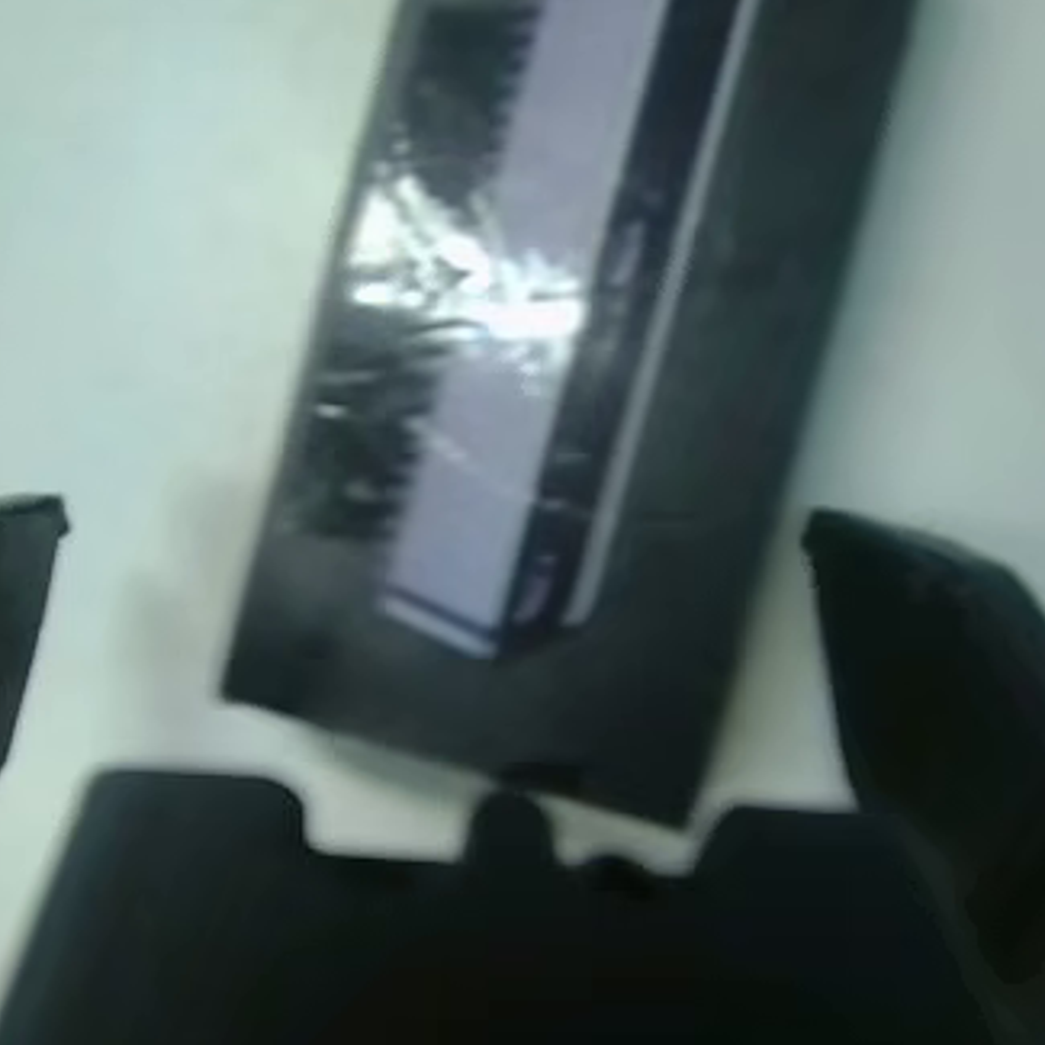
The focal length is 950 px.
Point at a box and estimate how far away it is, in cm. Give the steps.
Pixel: (599, 223)
Edges: (349, 208), (824, 335)
Span in the image = sqrt((824 - 349)^2 + (335 - 208)^2) = 492 px
Real span ≈ 5.1 cm
Distance from the camera = focal length * real span / span in the image = 950 * 5.1 / 492 = 9.8 cm
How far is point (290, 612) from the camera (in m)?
0.104
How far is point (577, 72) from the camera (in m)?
0.096
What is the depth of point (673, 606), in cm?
9.7
